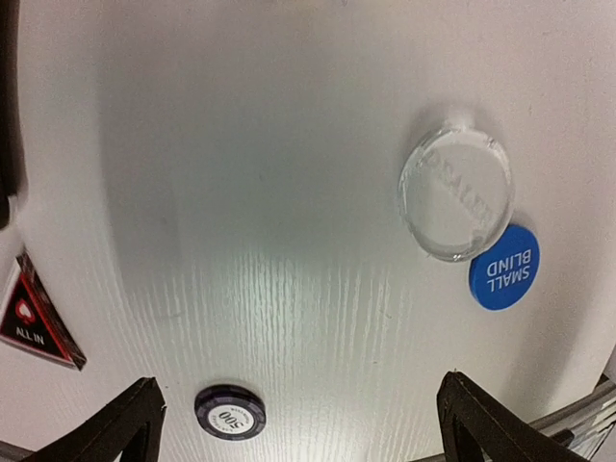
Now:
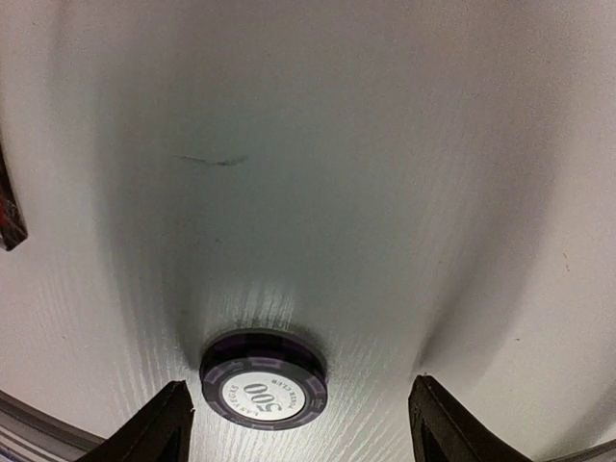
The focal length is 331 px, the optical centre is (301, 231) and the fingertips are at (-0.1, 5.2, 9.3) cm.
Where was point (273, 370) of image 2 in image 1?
[229, 403]
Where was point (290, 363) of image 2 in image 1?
[236, 398]
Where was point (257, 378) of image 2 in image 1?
[223, 408]
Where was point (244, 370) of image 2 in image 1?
[215, 405]
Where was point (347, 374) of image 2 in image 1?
[271, 398]
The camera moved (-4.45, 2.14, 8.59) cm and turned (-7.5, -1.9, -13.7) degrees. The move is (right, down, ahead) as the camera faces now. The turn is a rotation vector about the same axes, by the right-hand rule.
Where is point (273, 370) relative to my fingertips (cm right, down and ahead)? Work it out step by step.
Same point in image 1: (229, 403)
Lens distortion: too large to triangulate
Depth ≈ 8.9 cm
Right of the camera ≈ -0.8 cm
Down from the camera ≈ 4.0 cm
Offset = (right, down, depth) − fingertips = (-0.8, 4.0, 8.9) − (-0.1, 5.2, 9.3) = (-0.7, -1.2, -0.4) cm
Would closing now pinch that exact spot? maybe
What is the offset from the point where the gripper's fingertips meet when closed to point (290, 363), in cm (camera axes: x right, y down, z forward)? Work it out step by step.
Same point in image 1: (236, 398)
Lens distortion: too large to triangulate
Depth ≈ 8.8 cm
Right of the camera ≈ -0.3 cm
Down from the camera ≈ 3.7 cm
Offset = (right, down, depth) − fingertips = (-0.3, 3.7, 8.8) − (-0.1, 5.2, 9.3) = (-0.2, -1.5, -0.5) cm
Would closing now pinch that exact spot? maybe
